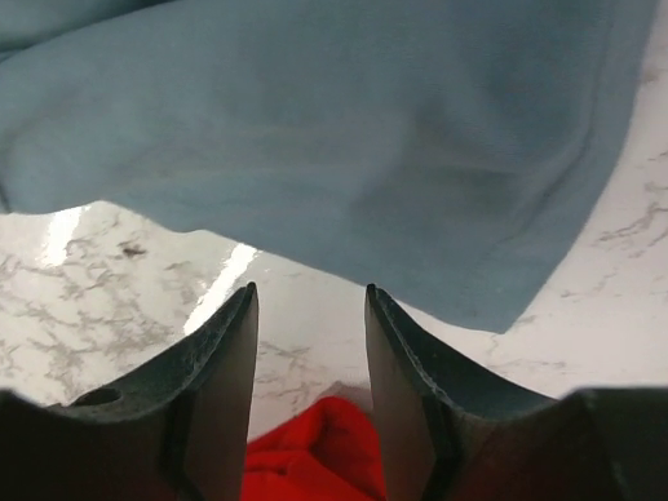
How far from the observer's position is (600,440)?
34mm

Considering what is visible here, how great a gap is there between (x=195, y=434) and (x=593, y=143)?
14.4 cm

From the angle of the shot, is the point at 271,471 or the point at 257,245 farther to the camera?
the point at 271,471

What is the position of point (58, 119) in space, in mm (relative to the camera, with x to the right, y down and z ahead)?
(-66, -31, 117)

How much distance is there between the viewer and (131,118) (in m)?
0.115

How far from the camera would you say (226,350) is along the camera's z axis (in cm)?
9.7

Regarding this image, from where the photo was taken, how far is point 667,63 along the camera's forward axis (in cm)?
14.1

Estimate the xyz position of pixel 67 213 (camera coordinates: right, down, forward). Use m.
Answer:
(-0.117, -0.016, 0.217)

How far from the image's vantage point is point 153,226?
21.4 cm

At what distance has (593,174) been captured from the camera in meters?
0.164

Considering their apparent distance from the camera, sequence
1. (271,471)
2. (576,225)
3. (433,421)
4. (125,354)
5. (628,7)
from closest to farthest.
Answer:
1. (433,421)
2. (628,7)
3. (576,225)
4. (271,471)
5. (125,354)

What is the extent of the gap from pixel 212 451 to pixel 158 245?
0.151 m

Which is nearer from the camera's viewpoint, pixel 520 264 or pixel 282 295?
pixel 520 264

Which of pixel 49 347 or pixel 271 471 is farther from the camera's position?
pixel 49 347

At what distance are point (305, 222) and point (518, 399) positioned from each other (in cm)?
13.3

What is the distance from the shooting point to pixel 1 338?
0.293 m

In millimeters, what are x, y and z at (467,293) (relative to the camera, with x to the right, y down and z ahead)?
(53, 17, 206)

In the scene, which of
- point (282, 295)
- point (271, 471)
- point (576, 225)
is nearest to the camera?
point (576, 225)

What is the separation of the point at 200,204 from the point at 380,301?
0.314 feet

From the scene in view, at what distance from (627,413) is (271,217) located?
168 mm

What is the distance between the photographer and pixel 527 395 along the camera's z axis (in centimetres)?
7.3

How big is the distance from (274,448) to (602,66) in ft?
0.774

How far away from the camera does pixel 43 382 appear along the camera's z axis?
0.317 metres
